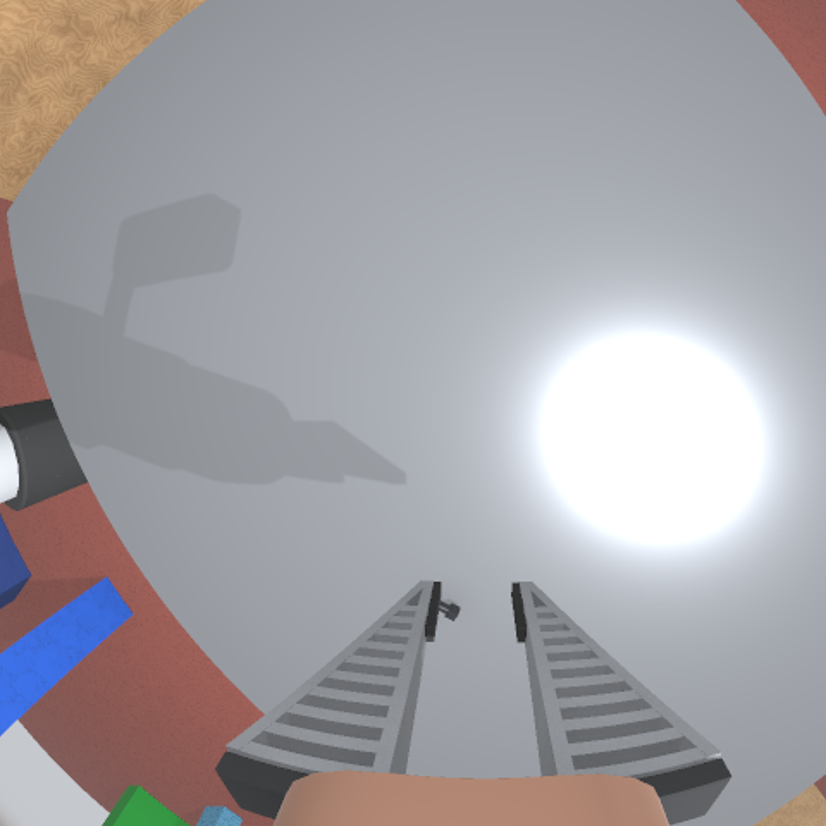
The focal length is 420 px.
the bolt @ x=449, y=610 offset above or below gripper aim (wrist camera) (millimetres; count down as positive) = 62
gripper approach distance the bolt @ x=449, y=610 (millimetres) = 76
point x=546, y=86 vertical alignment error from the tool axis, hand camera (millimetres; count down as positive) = -239
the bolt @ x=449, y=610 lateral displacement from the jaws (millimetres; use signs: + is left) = 15
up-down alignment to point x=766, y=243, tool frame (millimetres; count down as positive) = -157
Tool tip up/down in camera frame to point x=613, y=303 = up
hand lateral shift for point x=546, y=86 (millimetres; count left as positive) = -40
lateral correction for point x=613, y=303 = right
